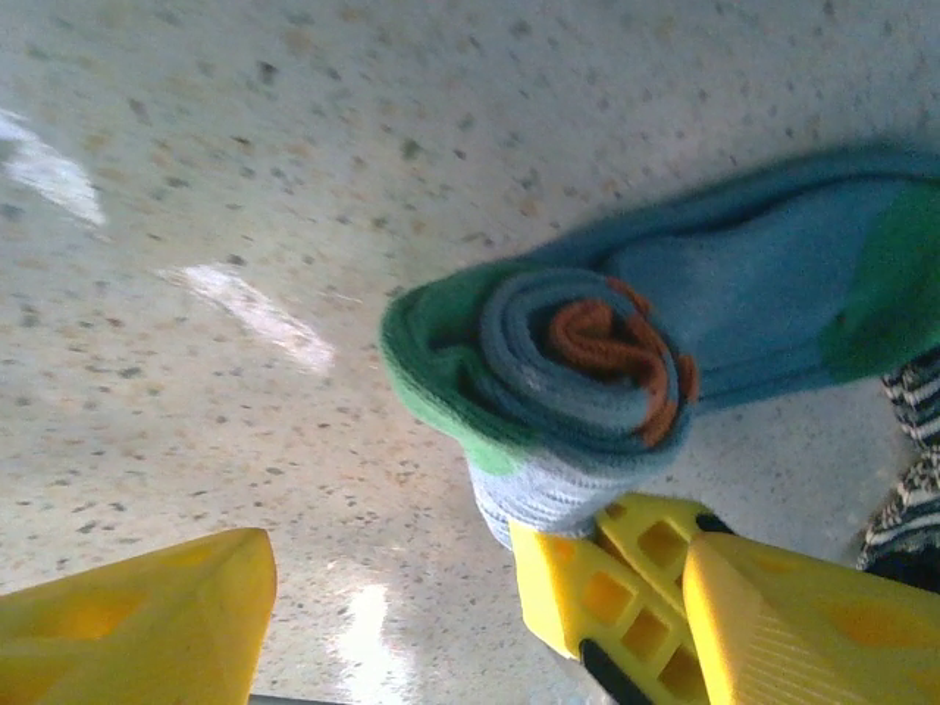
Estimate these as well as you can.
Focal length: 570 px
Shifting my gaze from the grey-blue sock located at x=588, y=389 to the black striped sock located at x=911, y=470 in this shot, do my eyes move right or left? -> Right.
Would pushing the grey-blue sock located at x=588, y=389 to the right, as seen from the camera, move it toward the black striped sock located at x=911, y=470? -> Yes.
